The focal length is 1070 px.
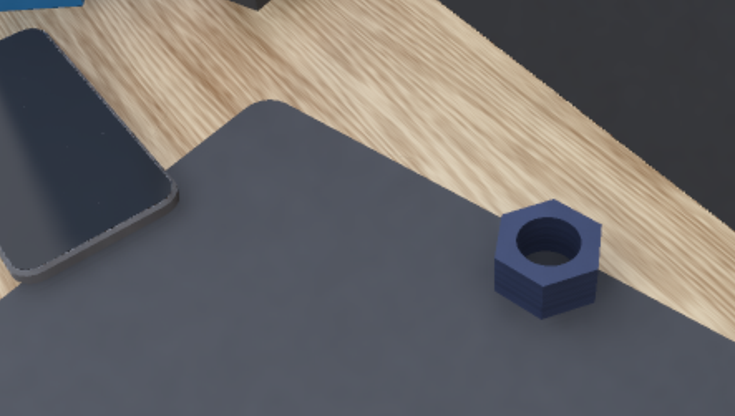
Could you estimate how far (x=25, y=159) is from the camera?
48.0cm

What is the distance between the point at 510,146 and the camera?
47.2 cm

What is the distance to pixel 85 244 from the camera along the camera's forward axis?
0.442 meters

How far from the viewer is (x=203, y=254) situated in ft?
1.455

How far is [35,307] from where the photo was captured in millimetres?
432

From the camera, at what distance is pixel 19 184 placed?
0.469 metres

